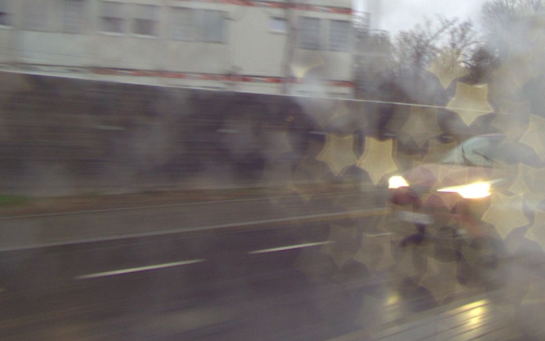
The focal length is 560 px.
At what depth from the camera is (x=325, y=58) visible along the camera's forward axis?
71.3 feet

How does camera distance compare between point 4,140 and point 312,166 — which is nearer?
point 4,140

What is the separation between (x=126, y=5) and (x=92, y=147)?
11.5 m

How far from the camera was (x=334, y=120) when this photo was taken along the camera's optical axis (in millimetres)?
13827

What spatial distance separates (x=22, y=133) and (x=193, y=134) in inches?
124

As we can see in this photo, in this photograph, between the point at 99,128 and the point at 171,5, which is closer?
the point at 99,128

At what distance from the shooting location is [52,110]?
10185mm

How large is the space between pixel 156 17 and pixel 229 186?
427 inches

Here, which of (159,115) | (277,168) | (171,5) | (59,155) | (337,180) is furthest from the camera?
(171,5)

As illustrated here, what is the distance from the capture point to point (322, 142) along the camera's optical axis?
44.8ft

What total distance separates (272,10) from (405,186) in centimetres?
1546

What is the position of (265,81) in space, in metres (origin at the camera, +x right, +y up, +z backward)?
(-0.25, 3.29, -21.49)

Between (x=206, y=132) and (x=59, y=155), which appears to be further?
(x=206, y=132)

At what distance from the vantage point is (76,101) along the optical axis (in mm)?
10414

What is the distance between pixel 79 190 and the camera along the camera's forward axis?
10604mm

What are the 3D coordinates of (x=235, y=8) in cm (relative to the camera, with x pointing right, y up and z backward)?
(-138, 592, -2113)

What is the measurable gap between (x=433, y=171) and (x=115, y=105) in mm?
6262

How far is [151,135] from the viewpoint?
11296 mm

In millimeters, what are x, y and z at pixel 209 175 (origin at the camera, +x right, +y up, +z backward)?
(-1294, -94, -12054)

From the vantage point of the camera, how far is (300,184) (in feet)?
42.9

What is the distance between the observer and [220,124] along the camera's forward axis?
39.7 feet

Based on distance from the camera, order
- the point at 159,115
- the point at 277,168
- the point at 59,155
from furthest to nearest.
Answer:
the point at 277,168
the point at 159,115
the point at 59,155

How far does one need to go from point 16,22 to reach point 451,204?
60.0 feet
